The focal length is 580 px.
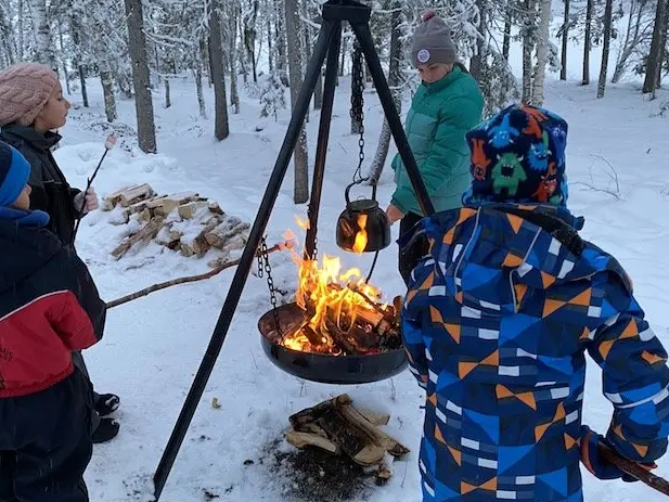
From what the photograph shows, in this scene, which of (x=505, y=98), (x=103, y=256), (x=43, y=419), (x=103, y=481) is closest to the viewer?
(x=43, y=419)

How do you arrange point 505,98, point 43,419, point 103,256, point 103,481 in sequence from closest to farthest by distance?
1. point 43,419
2. point 103,481
3. point 103,256
4. point 505,98

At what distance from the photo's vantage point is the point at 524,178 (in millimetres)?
1770

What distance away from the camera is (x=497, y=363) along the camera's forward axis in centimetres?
182

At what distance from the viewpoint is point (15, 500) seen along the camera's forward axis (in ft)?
8.01

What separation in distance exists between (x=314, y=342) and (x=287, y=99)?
78.5 feet

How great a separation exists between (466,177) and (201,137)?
18496 millimetres

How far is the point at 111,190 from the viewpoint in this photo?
877cm

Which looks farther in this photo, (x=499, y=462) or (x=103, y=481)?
(x=103, y=481)

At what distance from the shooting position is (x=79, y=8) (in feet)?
74.1

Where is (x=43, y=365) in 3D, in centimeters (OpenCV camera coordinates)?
(-117, 46, 225)

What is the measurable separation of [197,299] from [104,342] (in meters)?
1.14

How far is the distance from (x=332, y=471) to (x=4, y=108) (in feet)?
9.06

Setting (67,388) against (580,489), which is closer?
(580,489)

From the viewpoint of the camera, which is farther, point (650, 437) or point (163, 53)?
point (163, 53)

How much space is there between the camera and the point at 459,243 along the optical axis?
1.79 metres

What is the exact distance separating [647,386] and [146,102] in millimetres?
14710

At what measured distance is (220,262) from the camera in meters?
6.74

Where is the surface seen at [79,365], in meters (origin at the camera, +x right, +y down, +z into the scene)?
(-1.46, 0.66, 3.23)

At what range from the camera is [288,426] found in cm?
400

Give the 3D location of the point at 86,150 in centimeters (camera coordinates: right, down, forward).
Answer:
(-440, -179, 1006)

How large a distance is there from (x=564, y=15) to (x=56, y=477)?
34.6m

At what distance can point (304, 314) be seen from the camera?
3.91 metres
